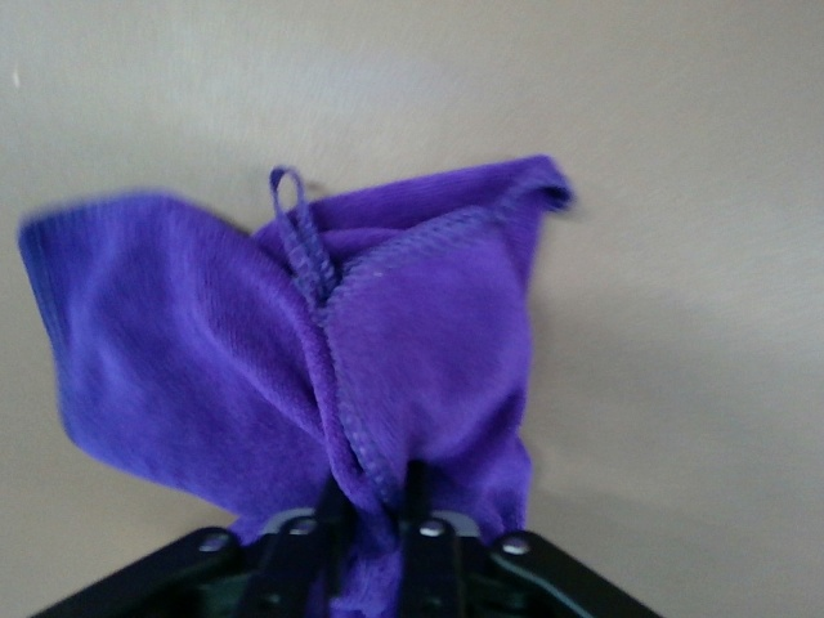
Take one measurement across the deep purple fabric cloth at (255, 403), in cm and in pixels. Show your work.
Real size ≈ 15.2 cm
Edges: (63, 421), (525, 379)
Size in the image = √((525 - 63)² + (421 - 379)²) = 464 px
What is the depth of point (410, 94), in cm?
15.6
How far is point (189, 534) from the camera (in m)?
0.11
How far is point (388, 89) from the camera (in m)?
0.16
